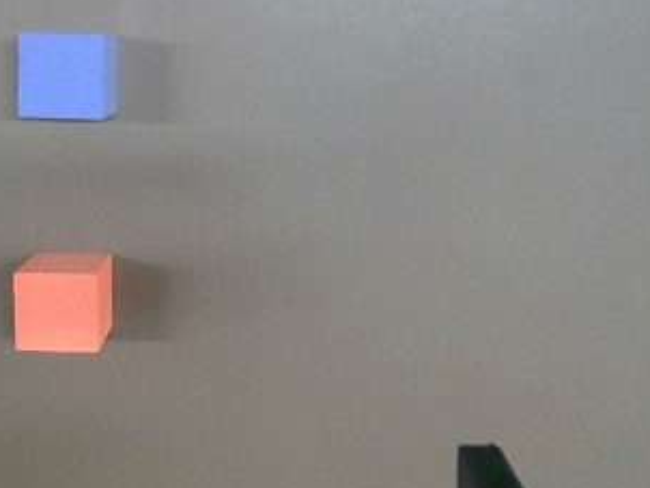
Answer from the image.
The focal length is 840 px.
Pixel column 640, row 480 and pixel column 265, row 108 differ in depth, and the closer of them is pixel column 265, row 108.
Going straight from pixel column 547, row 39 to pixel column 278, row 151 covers 22.4 centimeters.
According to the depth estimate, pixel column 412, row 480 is 72.7 centimeters from the camera.
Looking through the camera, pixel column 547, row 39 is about 63.9 centimeters away.
